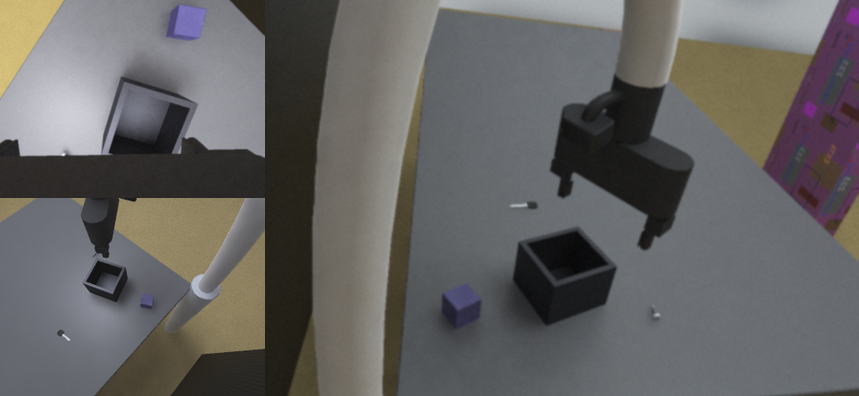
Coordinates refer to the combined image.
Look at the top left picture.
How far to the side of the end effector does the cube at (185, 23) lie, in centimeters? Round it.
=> To line the gripper up with the cube at (185, 23), it needs to move 10 centimeters to the right.
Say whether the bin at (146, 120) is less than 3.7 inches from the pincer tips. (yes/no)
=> No
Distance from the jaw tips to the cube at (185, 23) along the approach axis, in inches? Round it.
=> The axial distance from the jaws to the cube at (185, 23) is 5 inches.
